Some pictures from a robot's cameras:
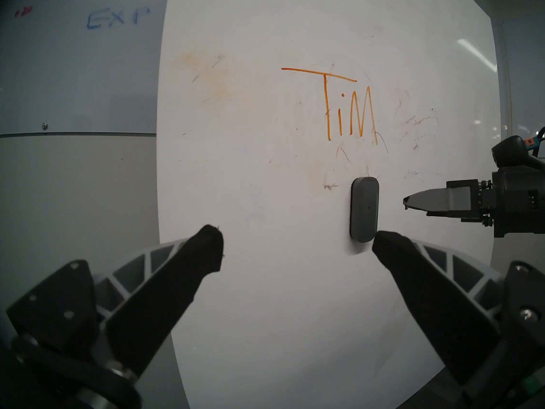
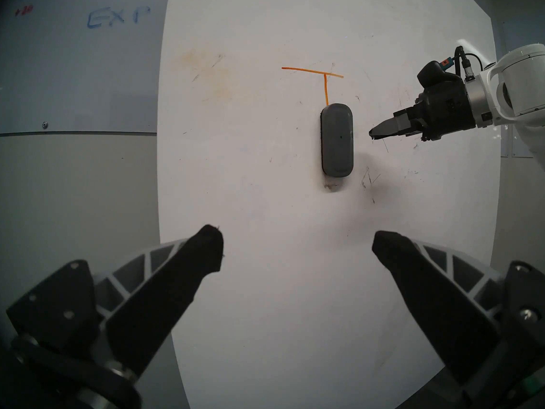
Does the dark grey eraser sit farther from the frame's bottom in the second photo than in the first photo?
Yes

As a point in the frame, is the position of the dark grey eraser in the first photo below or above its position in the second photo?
Below

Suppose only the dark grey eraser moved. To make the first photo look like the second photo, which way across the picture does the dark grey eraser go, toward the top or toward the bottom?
Toward the top

